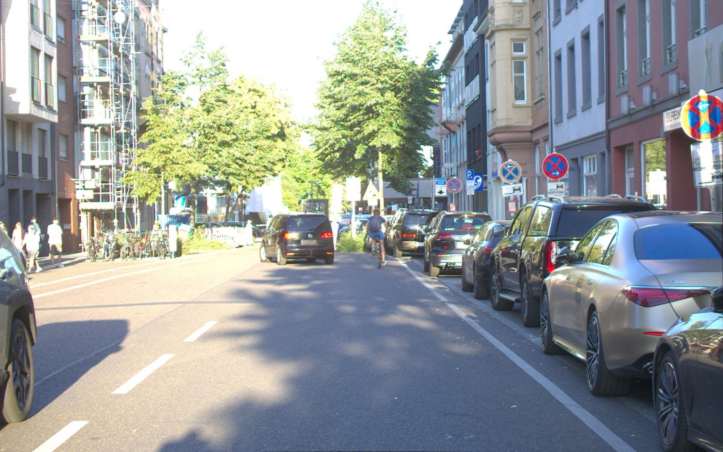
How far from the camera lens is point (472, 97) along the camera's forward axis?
75695mm

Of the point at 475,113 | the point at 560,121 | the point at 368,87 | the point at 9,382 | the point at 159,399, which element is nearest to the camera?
the point at 9,382

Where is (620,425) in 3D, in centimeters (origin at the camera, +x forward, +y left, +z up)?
(911, -184, -143)

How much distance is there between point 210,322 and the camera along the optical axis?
17756 mm

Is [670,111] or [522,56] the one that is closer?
[670,111]

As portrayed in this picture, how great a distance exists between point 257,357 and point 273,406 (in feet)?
11.3

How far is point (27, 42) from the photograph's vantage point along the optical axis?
50592mm

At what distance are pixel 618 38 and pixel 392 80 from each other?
25.4m

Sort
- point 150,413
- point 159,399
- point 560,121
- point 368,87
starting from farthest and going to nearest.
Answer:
point 368,87 > point 560,121 > point 159,399 > point 150,413

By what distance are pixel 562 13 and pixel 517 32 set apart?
4.88 meters

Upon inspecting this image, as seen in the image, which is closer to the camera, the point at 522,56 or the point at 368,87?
the point at 522,56

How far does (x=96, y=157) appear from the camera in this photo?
63347mm

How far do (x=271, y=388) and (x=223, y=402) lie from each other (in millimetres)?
860

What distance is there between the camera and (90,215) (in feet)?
213

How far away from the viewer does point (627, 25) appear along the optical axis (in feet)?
104

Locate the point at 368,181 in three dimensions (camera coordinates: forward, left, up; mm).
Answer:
(56475, -424, 1722)

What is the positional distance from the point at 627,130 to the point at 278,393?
22503mm

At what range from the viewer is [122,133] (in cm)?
6575

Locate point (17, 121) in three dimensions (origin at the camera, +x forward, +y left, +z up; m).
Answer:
(50.75, 13.44, 3.91)

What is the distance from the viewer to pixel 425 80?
55053 mm

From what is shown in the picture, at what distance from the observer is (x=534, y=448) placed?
321 inches

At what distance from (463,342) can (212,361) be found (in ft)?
11.1

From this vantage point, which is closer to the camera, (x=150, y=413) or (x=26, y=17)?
(x=150, y=413)
